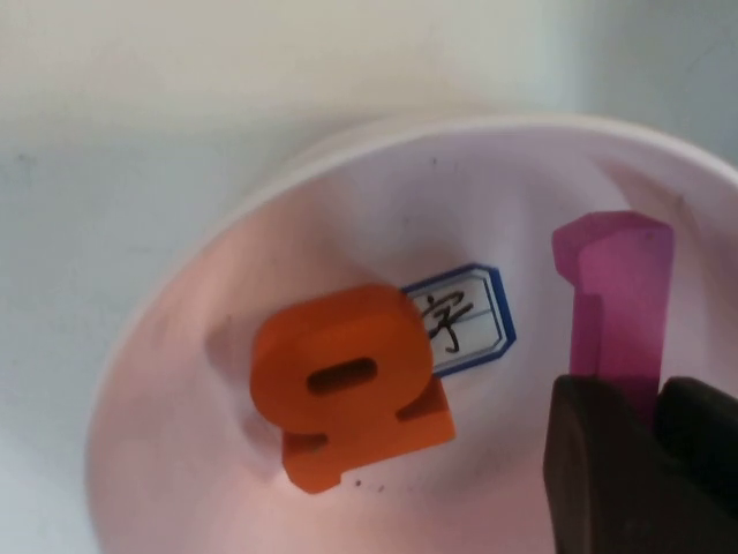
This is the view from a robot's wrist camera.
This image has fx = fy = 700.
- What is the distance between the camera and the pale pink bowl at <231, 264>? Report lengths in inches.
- About 5.0 in from the camera.
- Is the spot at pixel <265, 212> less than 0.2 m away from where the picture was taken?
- yes
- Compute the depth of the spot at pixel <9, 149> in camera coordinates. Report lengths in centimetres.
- The camera is 12.2 cm from the spot at pixel <9, 149>.
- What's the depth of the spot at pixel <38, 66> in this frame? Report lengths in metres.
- Close to 0.116 m.
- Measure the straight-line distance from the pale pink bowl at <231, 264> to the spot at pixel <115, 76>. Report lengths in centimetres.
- Around 3.7 cm, point to point.
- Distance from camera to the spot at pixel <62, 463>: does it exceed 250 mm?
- no
